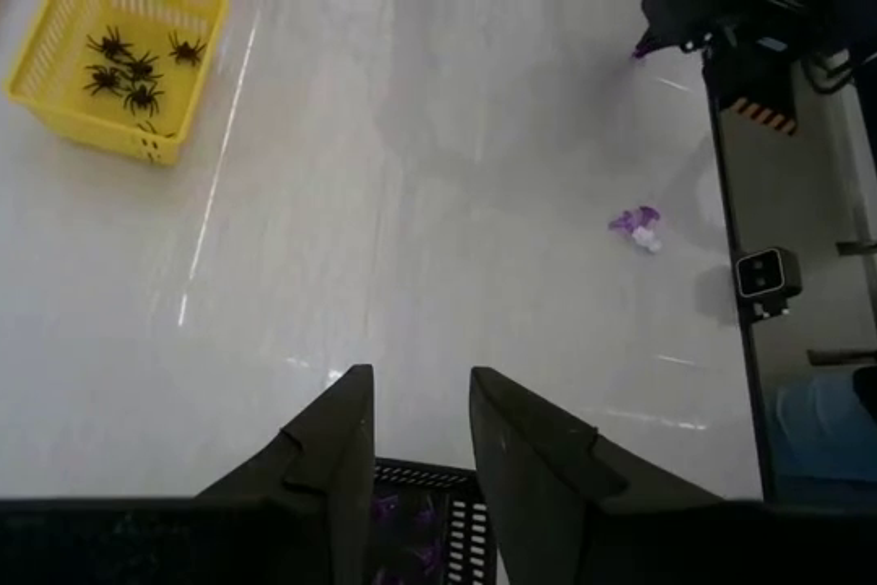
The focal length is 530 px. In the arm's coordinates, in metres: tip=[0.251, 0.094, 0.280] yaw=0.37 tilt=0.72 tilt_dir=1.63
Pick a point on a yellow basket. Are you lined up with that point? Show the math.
Yellow basket: pixel (91, 119)
Where the gripper would land if it went straight down: (289, 454)
Error right in the picture: about -0.147 m
Error up in the picture: about 0.207 m
Picture right, in the arm's axes = (cos(yaw), sin(yaw)) = (cos(0.37), sin(0.37)) = (0.932, 0.362)
Picture up, in the arm's axes = (-sin(yaw), cos(yaw)) = (-0.362, 0.932)
Move = error right * picture right + error up * picture up = -0.147 * (0.932, 0.362) + 0.207 * (-0.362, 0.932) = (-0.212, 0.140) m
Goal = tip + move = (0.251, 0.094) + (-0.212, 0.140) = (0.039, 0.234) m
Length of the move = sqrt((-0.212)^2 + 0.140^2) = 0.254 m
Lined up (within 0.02 m)? 0.254 >= 0.02, so no
